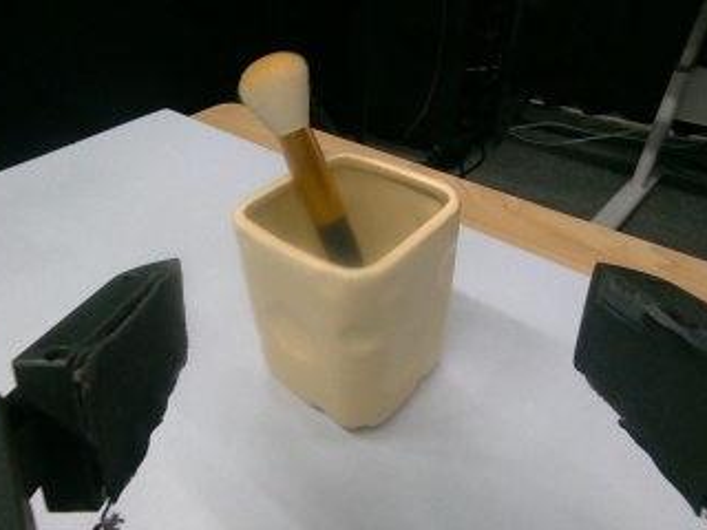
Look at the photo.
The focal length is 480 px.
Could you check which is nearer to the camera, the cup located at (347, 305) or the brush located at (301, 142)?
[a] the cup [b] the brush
a
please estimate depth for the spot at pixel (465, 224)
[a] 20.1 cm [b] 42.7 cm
b
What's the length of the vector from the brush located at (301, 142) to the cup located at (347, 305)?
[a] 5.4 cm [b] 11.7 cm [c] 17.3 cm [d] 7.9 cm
d
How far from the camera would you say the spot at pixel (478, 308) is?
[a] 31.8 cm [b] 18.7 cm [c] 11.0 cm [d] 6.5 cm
a
